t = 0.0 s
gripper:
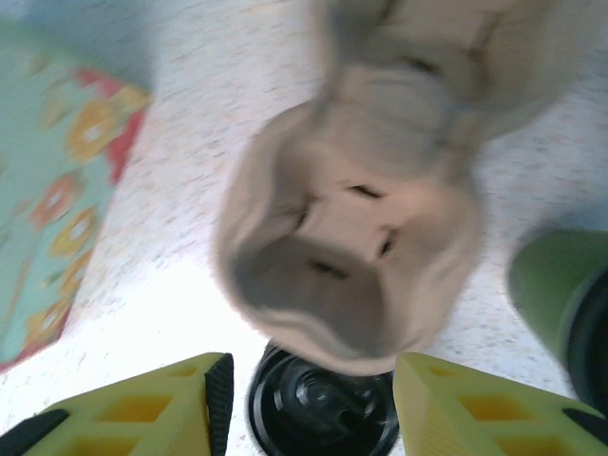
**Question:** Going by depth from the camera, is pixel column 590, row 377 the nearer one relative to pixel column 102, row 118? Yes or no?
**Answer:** yes

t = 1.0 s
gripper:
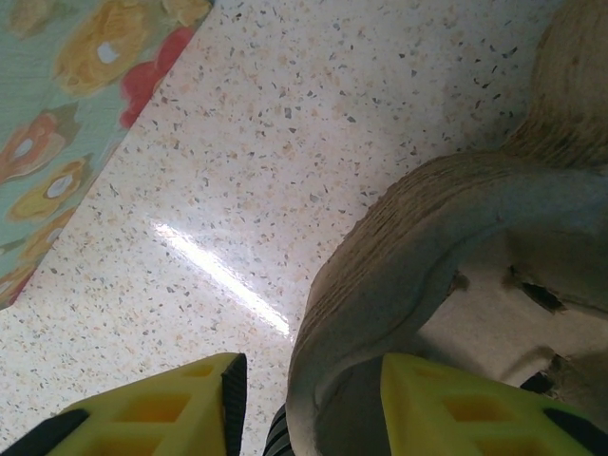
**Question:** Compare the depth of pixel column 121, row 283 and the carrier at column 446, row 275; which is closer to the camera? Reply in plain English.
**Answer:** The closer one is the carrier at column 446, row 275.

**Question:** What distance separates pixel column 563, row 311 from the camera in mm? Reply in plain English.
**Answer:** It's roughly 114 mm from the lens.

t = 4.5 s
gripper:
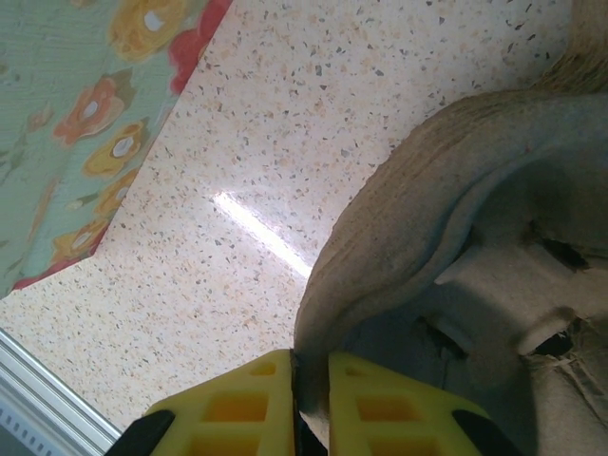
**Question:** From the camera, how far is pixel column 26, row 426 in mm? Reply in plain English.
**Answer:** I'd estimate 373 mm.

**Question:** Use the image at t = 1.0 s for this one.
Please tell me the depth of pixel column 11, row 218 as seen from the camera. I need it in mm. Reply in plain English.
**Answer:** Its depth is about 153 mm.

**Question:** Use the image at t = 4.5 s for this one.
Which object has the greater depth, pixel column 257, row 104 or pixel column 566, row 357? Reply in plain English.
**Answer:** Pixel column 257, row 104 is more distant.

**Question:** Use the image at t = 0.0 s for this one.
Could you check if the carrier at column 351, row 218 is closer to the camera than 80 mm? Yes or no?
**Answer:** no

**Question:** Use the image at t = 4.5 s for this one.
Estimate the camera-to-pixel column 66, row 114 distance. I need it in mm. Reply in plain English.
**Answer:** I'd estimate 141 mm.

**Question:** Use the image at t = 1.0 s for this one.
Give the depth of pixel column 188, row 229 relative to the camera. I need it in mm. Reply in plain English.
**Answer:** About 190 mm.

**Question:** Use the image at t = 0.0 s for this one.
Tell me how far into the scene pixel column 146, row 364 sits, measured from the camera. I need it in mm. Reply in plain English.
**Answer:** Somewhere near 288 mm.

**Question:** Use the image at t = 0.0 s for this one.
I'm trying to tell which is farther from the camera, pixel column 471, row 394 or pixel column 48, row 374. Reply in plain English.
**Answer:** Looks like pixel column 48, row 374.

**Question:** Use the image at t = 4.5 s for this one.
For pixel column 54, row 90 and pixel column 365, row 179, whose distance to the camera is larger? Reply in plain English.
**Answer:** I think pixel column 365, row 179.

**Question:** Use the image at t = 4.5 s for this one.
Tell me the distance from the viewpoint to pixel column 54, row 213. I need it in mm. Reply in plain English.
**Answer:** Pixel column 54, row 213 sits about 185 mm away.

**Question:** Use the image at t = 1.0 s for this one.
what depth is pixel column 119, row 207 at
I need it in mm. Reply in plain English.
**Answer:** About 192 mm.

